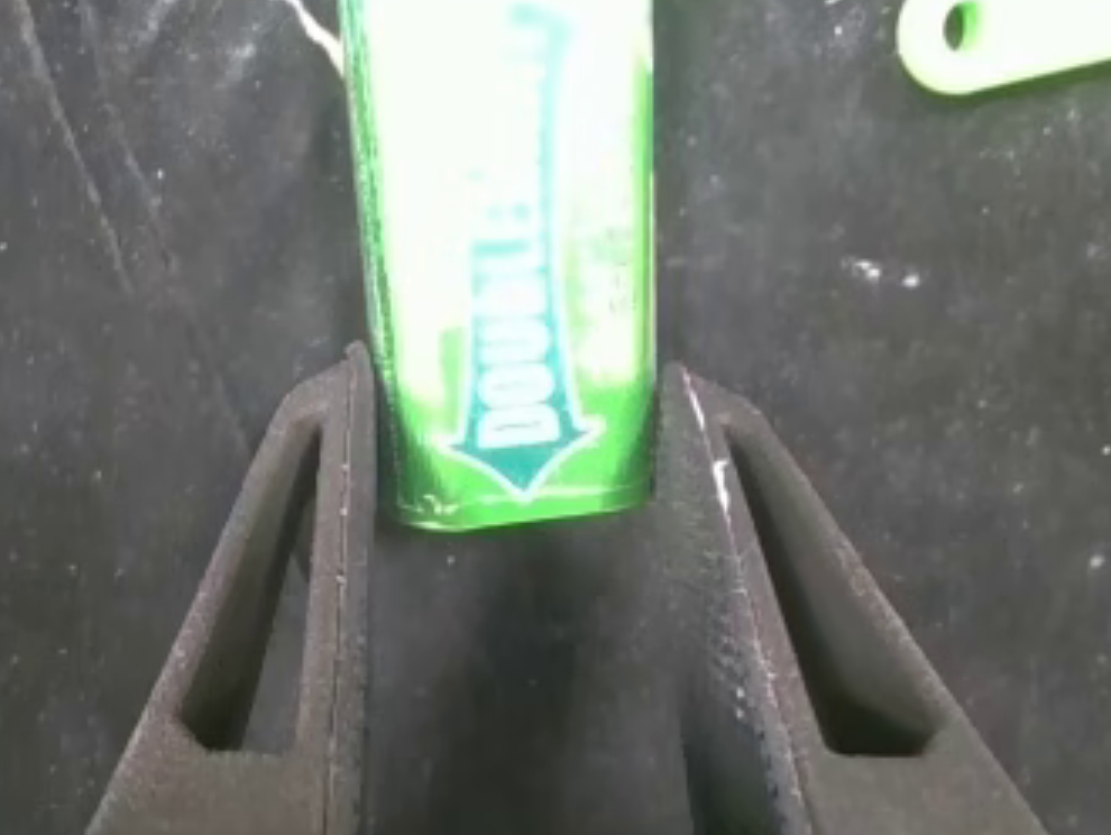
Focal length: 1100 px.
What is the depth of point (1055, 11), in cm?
11.8
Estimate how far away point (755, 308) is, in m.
0.13
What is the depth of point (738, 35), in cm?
12.2
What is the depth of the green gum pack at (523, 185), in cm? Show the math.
Real size ≈ 3.0 cm
Endpoints: (357, 187), (650, 184)
Apparent size = √((650 - 357)² + (187 - 184)²) = 293 px
Depth = focal length · real size / apparent size = 1100 · 3.0 / 293 = 11.3 cm
